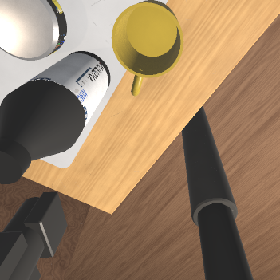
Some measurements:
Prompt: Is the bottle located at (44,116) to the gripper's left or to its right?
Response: In the photo, the bottle located at (44,116) is found to the left of the gripper.

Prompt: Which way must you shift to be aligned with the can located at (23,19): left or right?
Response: Compared with the jaws, the can located at (23,19) is off to the left.

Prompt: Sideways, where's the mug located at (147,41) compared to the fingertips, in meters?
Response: To line the gripper up with the mug located at (147,41), it needs to move 0.036 m left.

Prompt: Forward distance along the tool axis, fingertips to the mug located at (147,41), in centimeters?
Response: The approach depth from the fingertips to the mug located at (147,41) is about 25.5 cm.

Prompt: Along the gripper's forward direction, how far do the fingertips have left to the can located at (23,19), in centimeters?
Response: In the pointing direction, the distance still to close between the jaws and the can located at (23,19) is 22.2 cm.

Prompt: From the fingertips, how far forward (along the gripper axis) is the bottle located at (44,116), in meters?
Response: Counting only the direction the gripper points, the bottle located at (44,116) is ahead of the jaw tips by 0.099 m.

